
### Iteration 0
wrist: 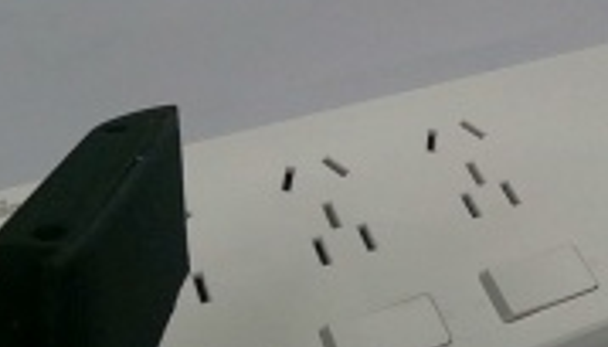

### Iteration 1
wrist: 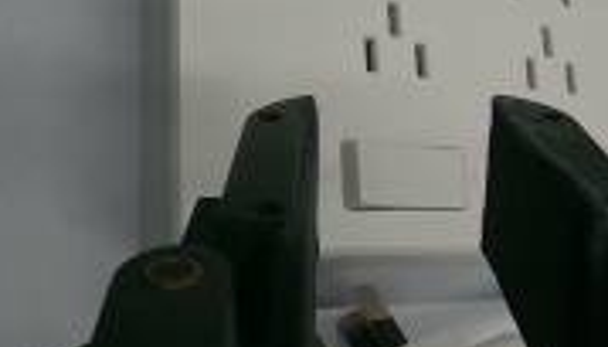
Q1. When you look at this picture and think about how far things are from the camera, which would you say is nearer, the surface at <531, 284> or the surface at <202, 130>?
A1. The surface at <531, 284>

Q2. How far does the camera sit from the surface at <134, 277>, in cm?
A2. Around 7 cm

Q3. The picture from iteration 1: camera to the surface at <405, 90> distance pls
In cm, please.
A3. Around 16 cm

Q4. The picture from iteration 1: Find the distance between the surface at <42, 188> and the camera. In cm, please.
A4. Around 15 cm

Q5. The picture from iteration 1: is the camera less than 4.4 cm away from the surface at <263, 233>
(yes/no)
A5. No

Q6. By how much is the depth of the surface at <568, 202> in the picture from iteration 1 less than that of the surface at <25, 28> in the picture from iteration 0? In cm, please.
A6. 18 cm

